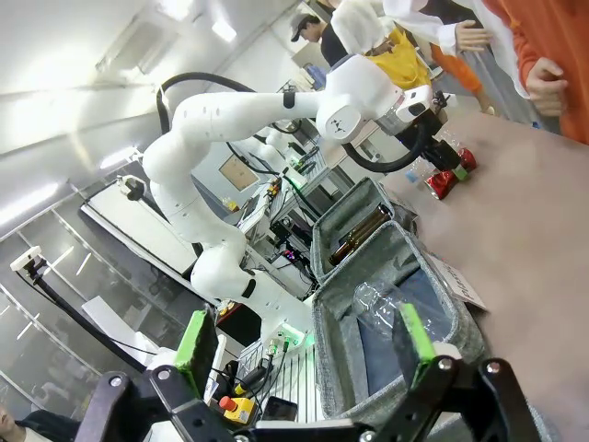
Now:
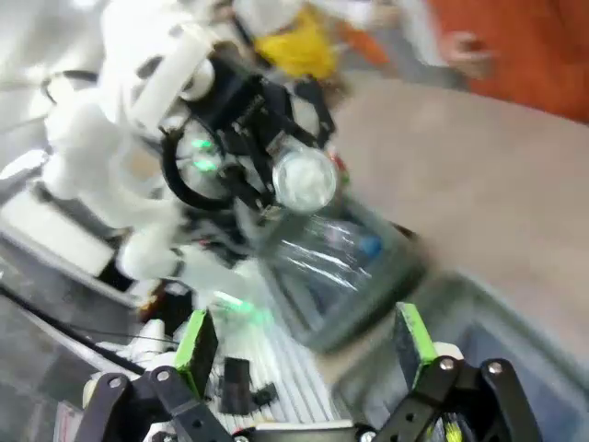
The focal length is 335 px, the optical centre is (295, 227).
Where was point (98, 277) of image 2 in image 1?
[183, 275]
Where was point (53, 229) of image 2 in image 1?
[143, 224]
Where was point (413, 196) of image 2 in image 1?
[493, 260]
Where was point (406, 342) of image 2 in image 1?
on the gripper
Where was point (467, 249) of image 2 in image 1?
[539, 339]
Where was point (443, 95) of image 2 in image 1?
[540, 136]
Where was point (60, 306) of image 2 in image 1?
[139, 297]
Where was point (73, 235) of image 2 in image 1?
[162, 232]
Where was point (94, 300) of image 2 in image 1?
[178, 295]
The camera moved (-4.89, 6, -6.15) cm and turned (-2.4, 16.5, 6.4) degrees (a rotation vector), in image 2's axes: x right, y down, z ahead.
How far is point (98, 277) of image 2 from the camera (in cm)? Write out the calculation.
In image 1: (183, 275)
Lens distortion: too large to triangulate
Estimated depth: about 374.0 cm
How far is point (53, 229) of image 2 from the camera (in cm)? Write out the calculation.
In image 1: (143, 224)
Lens distortion: too large to triangulate
Estimated depth: about 335.5 cm
